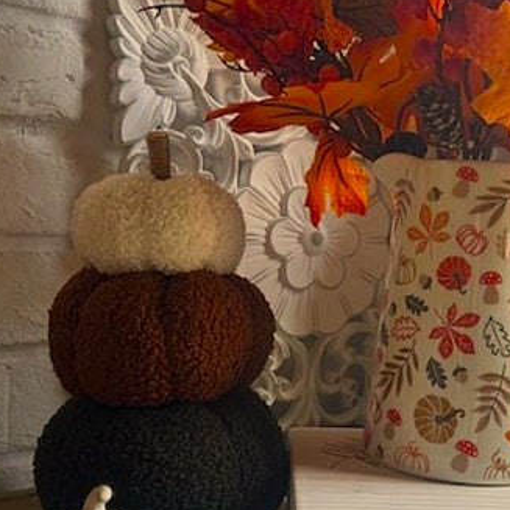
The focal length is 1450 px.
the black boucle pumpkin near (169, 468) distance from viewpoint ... 86.2 cm
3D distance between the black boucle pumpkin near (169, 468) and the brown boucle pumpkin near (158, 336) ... 7.9 cm
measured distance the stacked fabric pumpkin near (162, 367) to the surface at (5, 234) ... 19.2 cm
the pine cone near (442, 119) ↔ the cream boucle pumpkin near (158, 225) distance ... 18.8 cm
